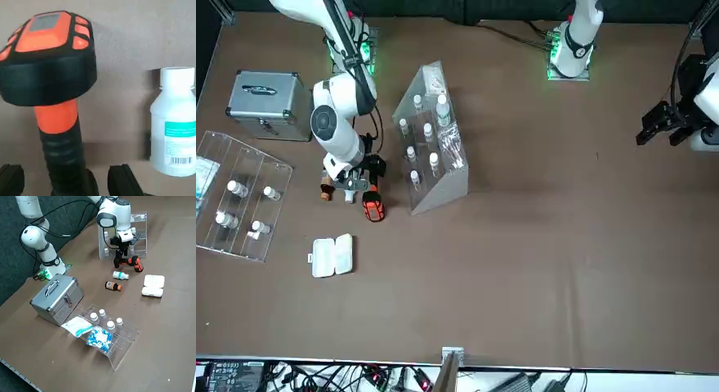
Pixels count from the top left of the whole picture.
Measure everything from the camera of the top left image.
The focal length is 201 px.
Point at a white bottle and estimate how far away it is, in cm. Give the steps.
Pixel: (176, 135)
Edges: (176, 67), (176, 176)
Size in the image = 176 − 67 = 109 px
True size ≈ 10.0 cm
Distance = focal length × true size ÷ size in the image = 201 × 10.0 ÷ 109 = 18.4 cm
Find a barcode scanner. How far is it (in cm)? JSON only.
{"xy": [60, 115], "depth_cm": 13.3}
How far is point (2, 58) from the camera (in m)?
0.122
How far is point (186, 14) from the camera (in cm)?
19.0
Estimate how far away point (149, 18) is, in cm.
19.2
